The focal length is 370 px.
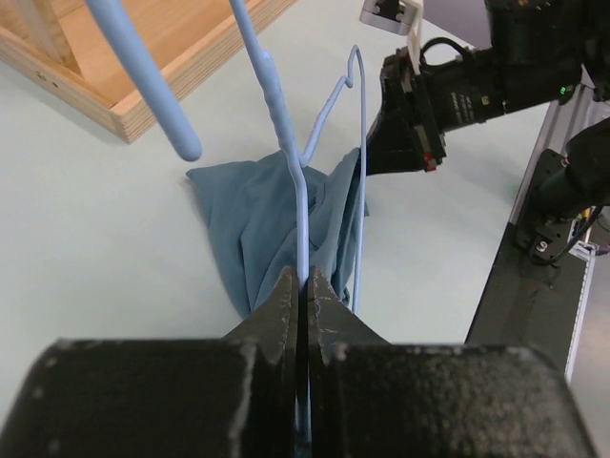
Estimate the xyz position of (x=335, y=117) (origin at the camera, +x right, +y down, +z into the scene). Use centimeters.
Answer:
(4.0, -16.7, 54.3)

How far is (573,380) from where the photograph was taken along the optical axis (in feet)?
1.42

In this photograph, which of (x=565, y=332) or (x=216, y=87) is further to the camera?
(x=216, y=87)

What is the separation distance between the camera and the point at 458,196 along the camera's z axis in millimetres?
523

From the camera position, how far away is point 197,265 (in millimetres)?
416

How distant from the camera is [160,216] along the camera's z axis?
43.3 centimetres

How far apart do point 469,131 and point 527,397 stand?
624mm

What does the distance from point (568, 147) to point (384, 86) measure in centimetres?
29.3

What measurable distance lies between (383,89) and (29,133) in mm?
425

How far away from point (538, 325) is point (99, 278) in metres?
0.51

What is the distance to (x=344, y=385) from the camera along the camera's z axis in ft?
0.11

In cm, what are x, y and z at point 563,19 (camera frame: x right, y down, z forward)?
(16.5, -13.7, 23.9)

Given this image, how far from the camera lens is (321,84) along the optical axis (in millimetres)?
569

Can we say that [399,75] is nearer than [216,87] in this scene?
Yes

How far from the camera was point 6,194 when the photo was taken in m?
0.41

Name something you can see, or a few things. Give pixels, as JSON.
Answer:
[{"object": "light-blue wire hanger", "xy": [303, 224]}]

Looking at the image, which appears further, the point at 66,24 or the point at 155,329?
the point at 66,24

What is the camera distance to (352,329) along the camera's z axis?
3.35 inches
